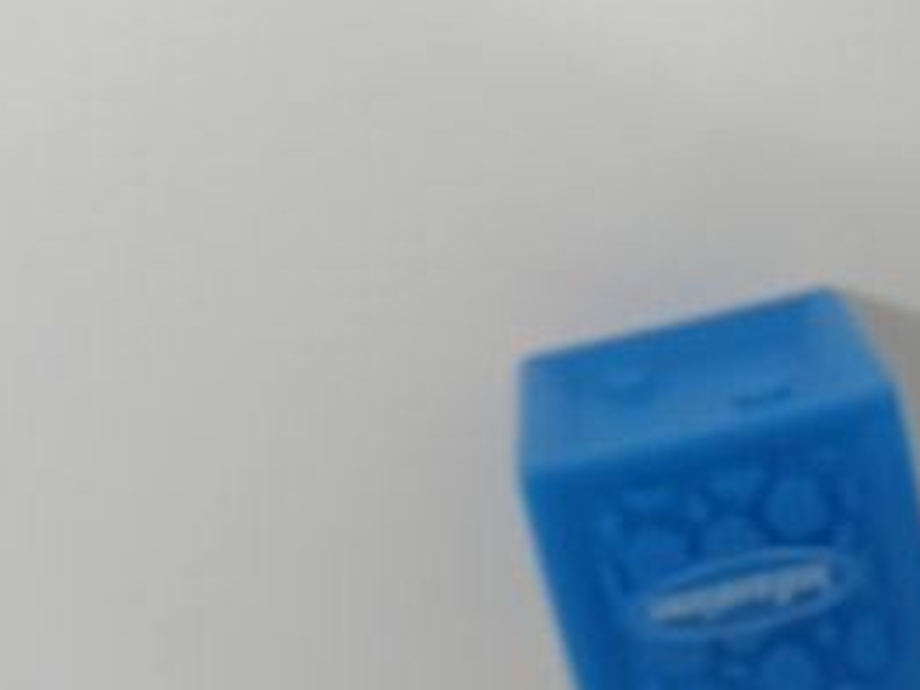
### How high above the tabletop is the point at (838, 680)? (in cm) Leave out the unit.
5.1

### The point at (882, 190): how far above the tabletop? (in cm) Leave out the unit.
0.0

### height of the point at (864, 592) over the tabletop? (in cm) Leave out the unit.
5.1

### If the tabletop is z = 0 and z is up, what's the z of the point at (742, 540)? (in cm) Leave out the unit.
5.0

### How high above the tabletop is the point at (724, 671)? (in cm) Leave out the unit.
5.1

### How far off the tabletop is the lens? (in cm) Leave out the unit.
27.7

